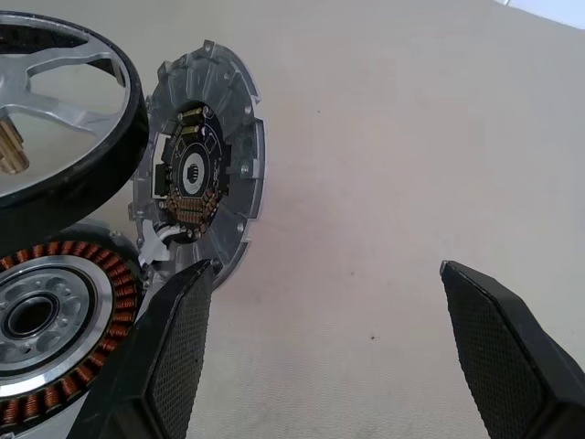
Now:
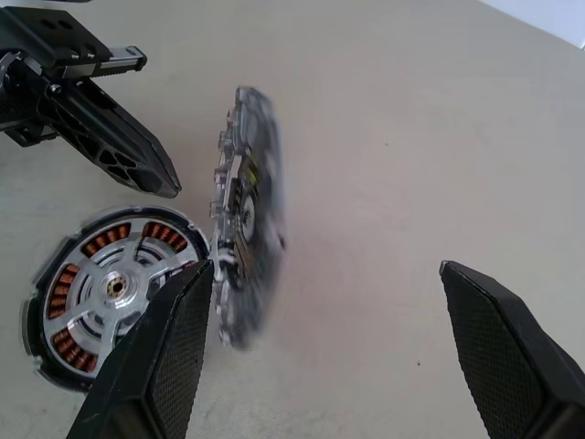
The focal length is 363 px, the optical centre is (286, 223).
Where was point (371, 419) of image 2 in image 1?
[321, 414]
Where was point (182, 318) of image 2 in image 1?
on the gripper
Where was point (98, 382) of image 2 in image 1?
on the gripper
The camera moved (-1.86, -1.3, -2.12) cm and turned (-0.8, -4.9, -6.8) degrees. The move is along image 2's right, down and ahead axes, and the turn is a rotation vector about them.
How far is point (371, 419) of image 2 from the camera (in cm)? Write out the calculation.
Match in image 1: (321, 414)
Lens distortion: small
Corrected for the turn = (321, 414) rotated by (0.8, 4.9, 6.8) degrees = (329, 414)
Shift in x = 329 - 371 = -42 px
Pixels from centre = 329 - 286 = 43 px
Depth = (focal length * move right - pixels from centre * move ahead) / shift = (363 * (-1.86) - 43 * (-2.12)) / (-42) = (-675.18 - (-91.16)) / (-42) = -584.02 / (-42) = 13.9 cm
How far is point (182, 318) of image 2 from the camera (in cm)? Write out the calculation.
Match in image 1: it moves with the camera, so can't triangulate
Estimated depth ≈ 7.5 cm
